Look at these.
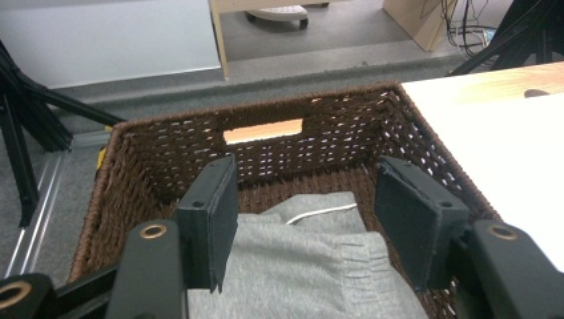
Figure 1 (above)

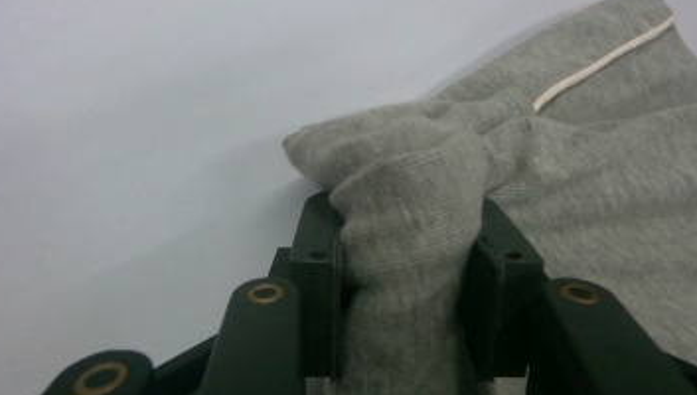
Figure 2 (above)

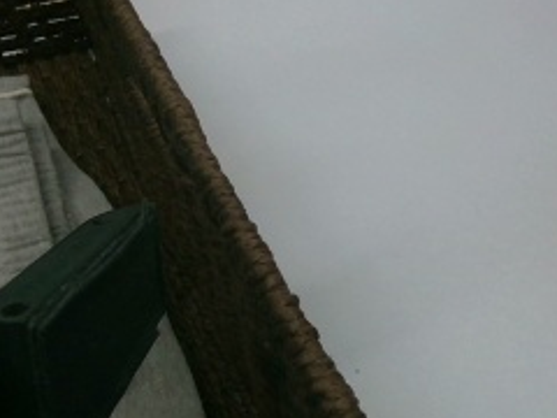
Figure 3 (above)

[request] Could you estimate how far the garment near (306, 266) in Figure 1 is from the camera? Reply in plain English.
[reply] The garment near (306, 266) in Figure 1 sits about 24 cm away.
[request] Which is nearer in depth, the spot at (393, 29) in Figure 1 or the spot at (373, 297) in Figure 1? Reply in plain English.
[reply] The spot at (373, 297) in Figure 1, by the look of it.
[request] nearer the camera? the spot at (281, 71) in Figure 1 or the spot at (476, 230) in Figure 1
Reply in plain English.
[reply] Should be the spot at (476, 230) in Figure 1.
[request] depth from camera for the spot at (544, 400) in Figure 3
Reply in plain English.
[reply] The camera is 21 cm from the spot at (544, 400) in Figure 3.
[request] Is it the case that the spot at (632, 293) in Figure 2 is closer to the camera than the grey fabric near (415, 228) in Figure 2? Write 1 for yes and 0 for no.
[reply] 0
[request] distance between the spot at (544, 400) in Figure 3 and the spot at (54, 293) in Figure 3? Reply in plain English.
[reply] The distance is about 21 cm.
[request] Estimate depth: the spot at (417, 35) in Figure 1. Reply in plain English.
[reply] I'd say 168 cm.
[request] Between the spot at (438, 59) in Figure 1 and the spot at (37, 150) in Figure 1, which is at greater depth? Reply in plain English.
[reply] That would be the spot at (438, 59) in Figure 1.
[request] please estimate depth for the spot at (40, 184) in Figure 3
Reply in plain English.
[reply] That's 24 cm.
